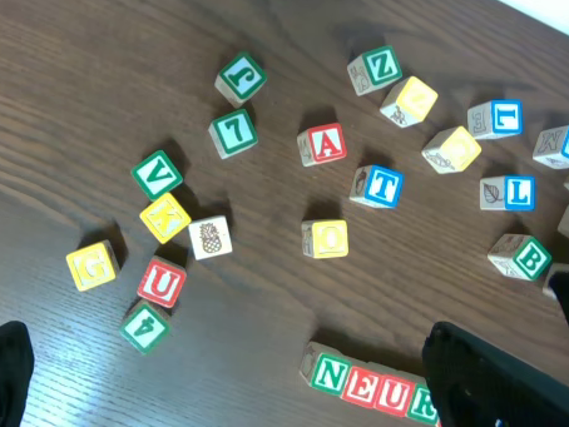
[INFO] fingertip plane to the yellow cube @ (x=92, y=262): 189 millimetres
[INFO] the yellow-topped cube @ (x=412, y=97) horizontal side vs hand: right
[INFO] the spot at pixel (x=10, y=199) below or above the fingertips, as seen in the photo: above
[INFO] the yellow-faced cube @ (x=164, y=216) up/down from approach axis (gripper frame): down 78 millimetres
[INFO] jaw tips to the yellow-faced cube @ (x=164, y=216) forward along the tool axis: 212 millimetres
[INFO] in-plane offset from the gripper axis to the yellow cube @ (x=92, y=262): left 102 millimetres; down 107 millimetres
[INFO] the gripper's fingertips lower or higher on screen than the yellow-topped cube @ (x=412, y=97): lower
